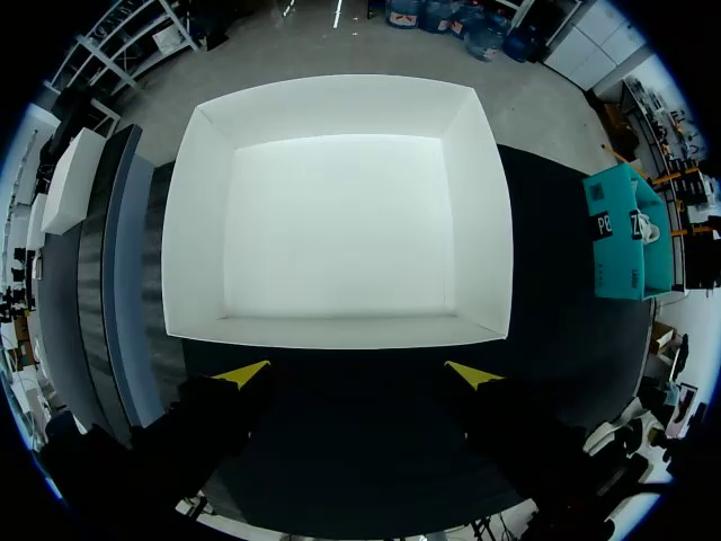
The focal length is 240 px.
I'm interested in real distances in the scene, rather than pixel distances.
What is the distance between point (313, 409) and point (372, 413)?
0.097 meters

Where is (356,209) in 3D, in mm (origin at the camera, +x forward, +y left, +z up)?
(348, 3, 101)

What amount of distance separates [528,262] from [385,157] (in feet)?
1.023

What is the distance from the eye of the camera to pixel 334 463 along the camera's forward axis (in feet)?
1.139

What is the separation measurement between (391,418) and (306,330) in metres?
0.225

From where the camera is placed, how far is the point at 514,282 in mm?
351

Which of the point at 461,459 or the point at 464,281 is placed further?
the point at 461,459

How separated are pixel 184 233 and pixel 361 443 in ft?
1.411

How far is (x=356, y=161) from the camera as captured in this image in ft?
1.139

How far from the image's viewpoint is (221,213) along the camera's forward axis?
0.331m

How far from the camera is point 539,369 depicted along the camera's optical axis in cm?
35.0

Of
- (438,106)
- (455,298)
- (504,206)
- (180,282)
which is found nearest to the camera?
(504,206)

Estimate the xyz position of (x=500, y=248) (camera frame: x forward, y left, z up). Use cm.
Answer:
(22.2, -15.3, 3.0)

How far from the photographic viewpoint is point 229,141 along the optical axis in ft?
1.041

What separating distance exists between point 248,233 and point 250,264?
4.9 cm

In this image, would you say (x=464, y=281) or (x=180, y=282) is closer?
(x=180, y=282)

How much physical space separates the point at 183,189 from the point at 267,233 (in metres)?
0.151

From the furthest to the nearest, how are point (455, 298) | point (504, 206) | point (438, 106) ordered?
point (455, 298) > point (438, 106) > point (504, 206)

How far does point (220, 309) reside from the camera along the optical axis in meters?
0.330

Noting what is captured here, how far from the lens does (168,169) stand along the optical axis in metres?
0.349

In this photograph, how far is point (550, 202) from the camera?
35.2cm

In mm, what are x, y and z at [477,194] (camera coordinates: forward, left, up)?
(263, -150, 104)
